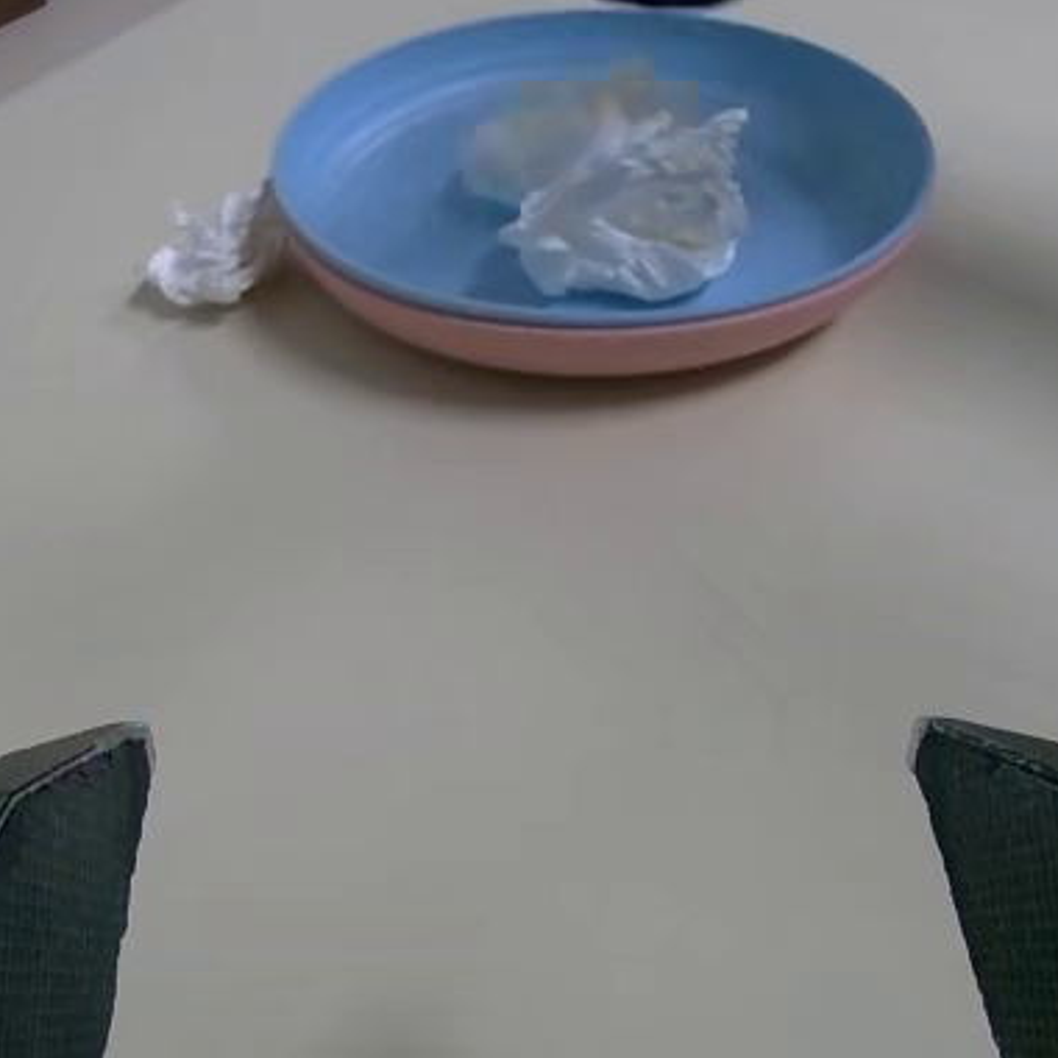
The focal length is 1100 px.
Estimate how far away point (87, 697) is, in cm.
22.3
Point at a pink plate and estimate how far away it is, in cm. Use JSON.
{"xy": [547, 352], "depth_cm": 27.1}
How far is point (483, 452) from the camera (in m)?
0.27
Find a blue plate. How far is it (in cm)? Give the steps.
Pixel: (836, 151)
Opposite edges: (274, 169), (931, 169)
Apparent size = 931 - 274 = 657 px
Actual size ~ 18.7 cm
Depth = focal length * actual size / apparent size = 1100 * 18.7 / 657 = 31.3 cm
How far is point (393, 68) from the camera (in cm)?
37.1
